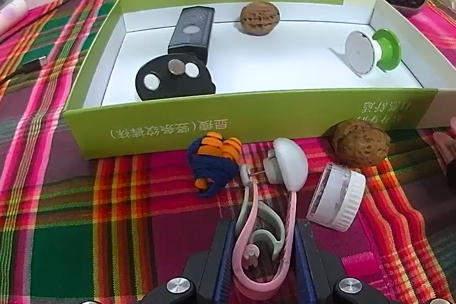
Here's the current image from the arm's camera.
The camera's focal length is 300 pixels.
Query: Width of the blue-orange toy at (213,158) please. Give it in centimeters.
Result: 2.4cm
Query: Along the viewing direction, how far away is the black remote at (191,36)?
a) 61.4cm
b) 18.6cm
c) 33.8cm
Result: b) 18.6cm
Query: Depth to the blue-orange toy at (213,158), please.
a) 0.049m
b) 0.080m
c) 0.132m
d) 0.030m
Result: c) 0.132m
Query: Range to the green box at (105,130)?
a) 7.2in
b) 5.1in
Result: b) 5.1in
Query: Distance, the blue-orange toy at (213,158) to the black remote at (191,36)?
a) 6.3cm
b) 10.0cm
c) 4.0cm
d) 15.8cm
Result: b) 10.0cm
